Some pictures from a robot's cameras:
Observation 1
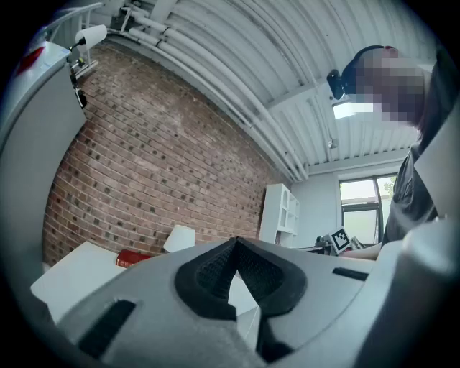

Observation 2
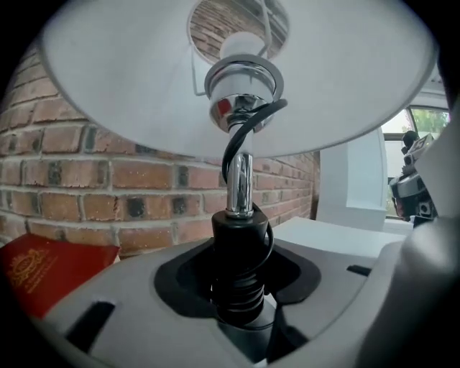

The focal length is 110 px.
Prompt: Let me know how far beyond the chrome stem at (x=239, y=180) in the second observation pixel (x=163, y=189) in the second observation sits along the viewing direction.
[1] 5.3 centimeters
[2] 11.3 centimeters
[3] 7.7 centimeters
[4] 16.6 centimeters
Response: [2] 11.3 centimeters

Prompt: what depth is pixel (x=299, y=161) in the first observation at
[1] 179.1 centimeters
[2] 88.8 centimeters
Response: [1] 179.1 centimeters

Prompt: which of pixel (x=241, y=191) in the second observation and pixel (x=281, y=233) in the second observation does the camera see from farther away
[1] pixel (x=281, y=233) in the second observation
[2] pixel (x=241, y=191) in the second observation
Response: [1] pixel (x=281, y=233) in the second observation

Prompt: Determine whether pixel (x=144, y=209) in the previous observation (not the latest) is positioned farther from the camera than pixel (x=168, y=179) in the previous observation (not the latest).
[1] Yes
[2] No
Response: [2] No

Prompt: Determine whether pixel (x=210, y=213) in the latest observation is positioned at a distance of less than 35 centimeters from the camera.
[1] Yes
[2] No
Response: [1] Yes

